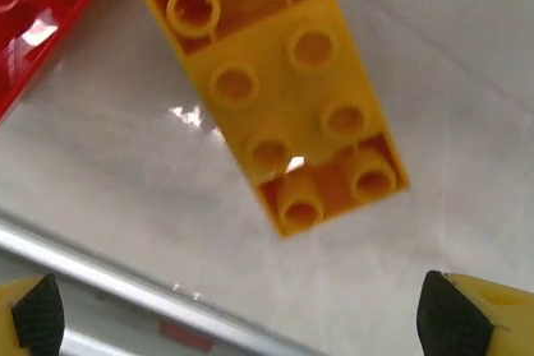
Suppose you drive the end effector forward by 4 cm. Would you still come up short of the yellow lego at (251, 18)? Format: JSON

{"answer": false}

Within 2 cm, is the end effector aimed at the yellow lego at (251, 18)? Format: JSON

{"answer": false}

